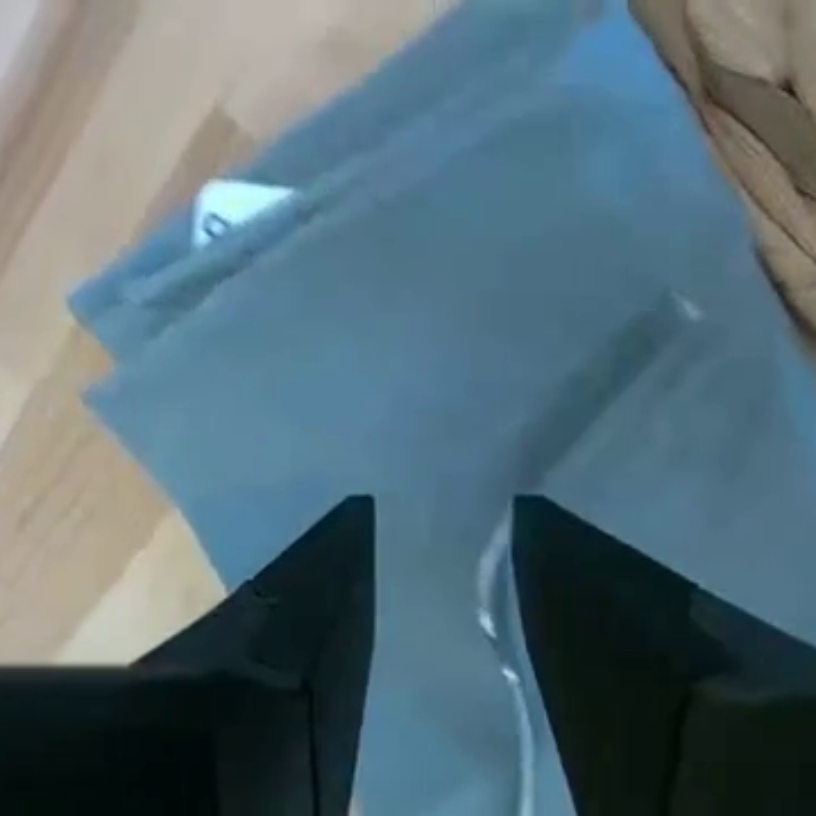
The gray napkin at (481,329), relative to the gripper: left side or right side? right
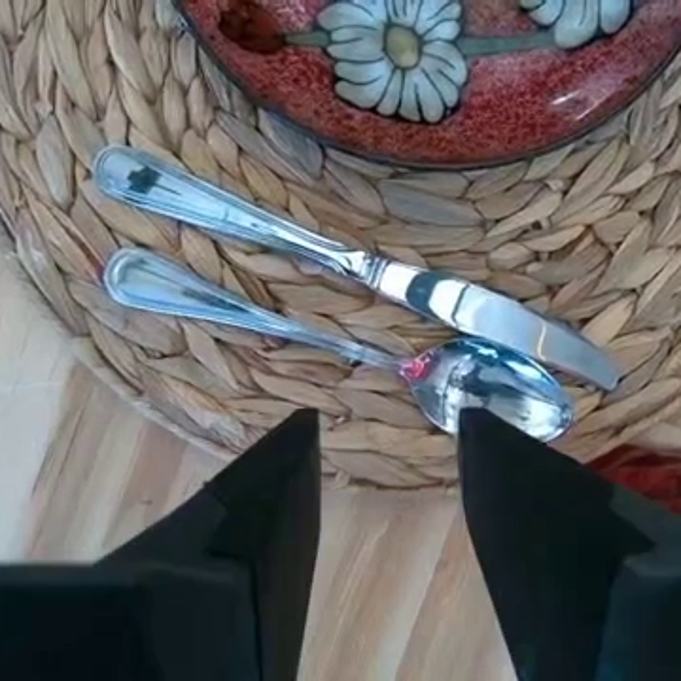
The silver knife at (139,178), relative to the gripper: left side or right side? left
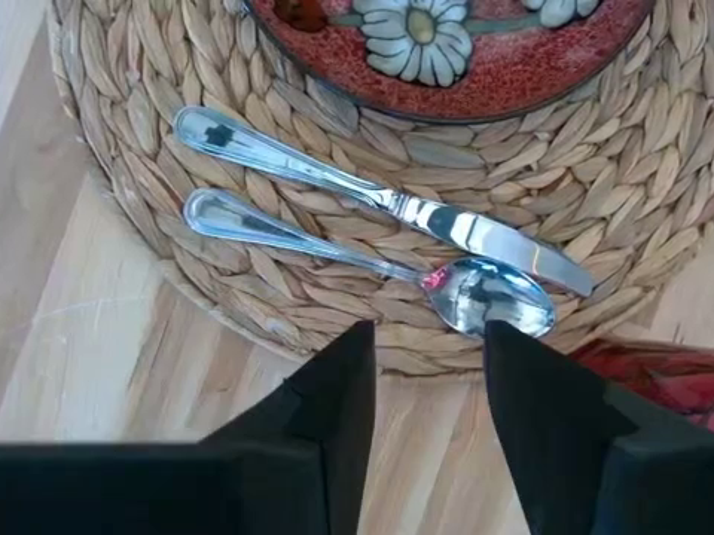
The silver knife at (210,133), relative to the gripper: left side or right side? left
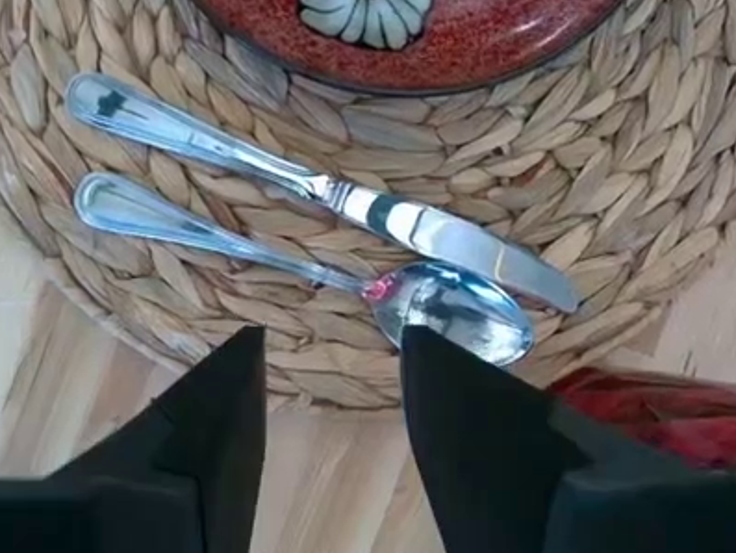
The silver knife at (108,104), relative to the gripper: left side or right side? left
